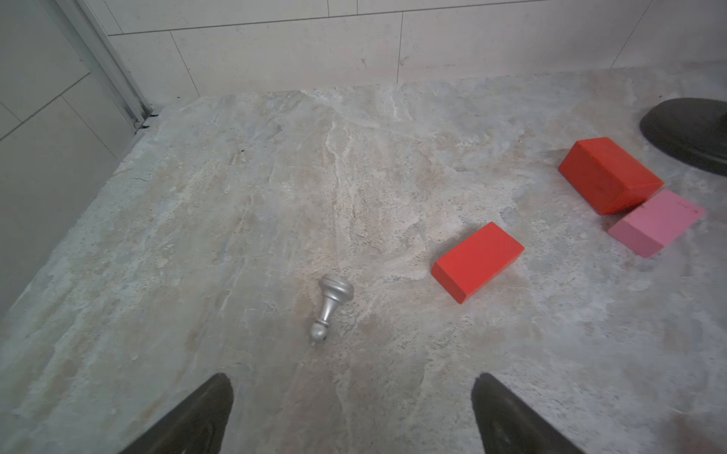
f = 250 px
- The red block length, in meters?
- 0.060 meters
